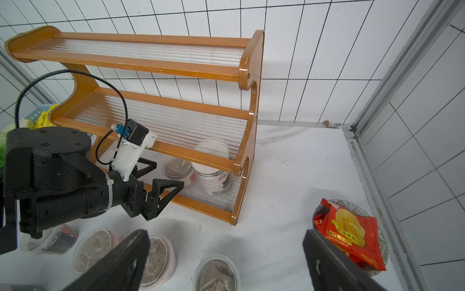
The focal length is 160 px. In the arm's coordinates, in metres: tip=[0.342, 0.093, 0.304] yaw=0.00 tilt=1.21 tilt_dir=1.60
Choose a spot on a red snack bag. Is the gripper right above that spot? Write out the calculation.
Red snack bag: pixel (351, 231)
Where the gripper would land: (236, 280)
Gap right in the image ≈ 0.204 m
Gap up in the image ≈ 0.064 m
Image right, in the arm's axes = (cos(yaw), sin(yaw)) = (cos(0.00), sin(0.00)) = (1.000, 0.000)
Image up, in the arm's axes = (-sin(yaw), cos(yaw)) = (0.000, 1.000)
Move = gap right * image right + gap up * image up = 0.204 * (1.000, 0.000) + 0.064 * (0.000, 1.000) = (0.204, 0.064) m
Target = tip + move = (0.342, 0.093) + (0.204, 0.064) = (0.546, 0.157) m
Distance to move = sqrt(0.204^2 + 0.064^2) = 0.214 m
Lined up (within 0.02 m)? 0.214 >= 0.02, so no
